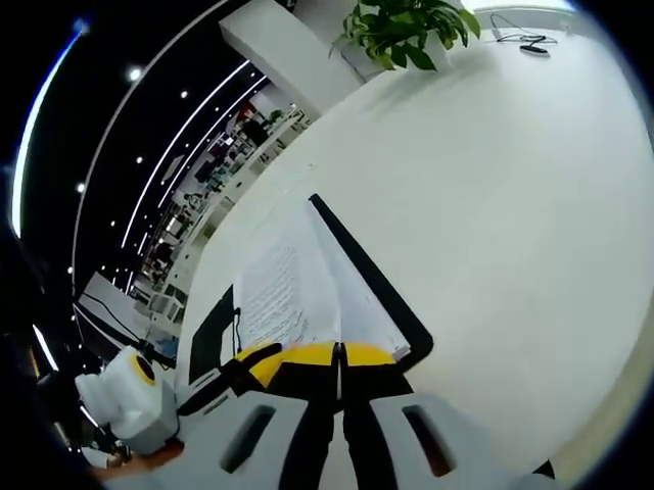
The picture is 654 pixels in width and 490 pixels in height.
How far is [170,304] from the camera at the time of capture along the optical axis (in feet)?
7.913

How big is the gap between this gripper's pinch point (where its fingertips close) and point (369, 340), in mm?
30

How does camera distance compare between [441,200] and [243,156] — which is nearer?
[441,200]

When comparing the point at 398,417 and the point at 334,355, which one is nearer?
the point at 398,417

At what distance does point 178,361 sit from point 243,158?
13.622 ft

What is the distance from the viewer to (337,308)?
0.186 metres

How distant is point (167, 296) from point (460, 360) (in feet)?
11.264

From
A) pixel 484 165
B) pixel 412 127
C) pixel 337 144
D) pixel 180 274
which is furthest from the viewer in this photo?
pixel 180 274

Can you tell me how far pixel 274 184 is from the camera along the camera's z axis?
0.654m

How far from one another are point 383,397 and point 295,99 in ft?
10.096

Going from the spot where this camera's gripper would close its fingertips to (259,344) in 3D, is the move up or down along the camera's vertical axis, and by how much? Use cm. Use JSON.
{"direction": "down", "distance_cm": 5.1}

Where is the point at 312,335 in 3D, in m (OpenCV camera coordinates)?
(-0.021, 0.078, 0.188)

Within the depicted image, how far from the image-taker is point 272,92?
4.944 meters

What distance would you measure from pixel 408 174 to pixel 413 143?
0.237ft

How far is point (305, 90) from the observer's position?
2.046 m

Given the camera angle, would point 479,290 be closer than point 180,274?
Yes

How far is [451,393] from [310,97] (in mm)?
2819

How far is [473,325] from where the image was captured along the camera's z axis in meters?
0.111

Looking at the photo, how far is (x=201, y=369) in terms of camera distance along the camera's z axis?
325 millimetres

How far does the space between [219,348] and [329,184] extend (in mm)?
350

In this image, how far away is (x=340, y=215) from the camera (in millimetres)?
281

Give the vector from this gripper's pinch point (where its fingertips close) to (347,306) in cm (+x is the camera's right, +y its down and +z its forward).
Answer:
(0.7, -1.4, 5.4)

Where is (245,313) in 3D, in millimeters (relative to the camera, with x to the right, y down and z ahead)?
(-133, 94, 292)

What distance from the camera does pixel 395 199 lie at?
227mm

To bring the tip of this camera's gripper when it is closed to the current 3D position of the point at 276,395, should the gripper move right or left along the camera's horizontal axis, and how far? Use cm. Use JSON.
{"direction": "left", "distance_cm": 2.4}

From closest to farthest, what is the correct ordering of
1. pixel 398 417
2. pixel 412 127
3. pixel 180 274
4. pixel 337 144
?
pixel 398 417 → pixel 412 127 → pixel 337 144 → pixel 180 274

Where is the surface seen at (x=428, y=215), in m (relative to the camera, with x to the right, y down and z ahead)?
(0.086, -0.032, 0.184)
